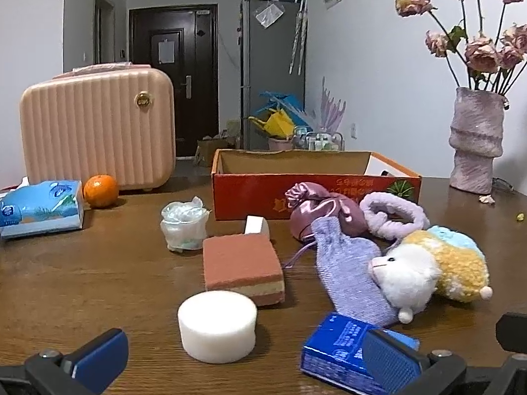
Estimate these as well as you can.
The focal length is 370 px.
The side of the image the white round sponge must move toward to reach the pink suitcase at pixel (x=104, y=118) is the left.
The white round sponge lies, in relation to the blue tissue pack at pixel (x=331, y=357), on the left side of it in the image.
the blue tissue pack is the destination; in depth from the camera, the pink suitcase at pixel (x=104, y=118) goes closer
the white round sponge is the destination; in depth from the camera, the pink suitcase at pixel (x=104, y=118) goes closer
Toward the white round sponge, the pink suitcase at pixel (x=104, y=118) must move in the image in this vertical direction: down.
